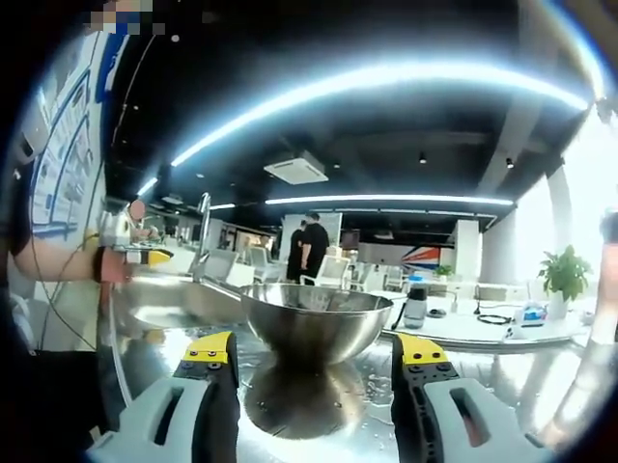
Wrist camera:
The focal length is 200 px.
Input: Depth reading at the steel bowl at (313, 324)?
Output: About 17 centimetres
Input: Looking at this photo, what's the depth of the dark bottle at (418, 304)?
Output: About 54 centimetres
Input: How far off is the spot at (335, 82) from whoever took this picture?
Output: About 165 centimetres
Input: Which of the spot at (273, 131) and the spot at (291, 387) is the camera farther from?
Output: The spot at (273, 131)
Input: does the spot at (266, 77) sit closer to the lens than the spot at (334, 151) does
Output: Yes
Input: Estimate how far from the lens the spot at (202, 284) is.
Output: About 63 centimetres
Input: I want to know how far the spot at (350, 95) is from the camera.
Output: About 182 centimetres
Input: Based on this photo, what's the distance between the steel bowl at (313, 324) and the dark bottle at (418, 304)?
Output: About 49 centimetres
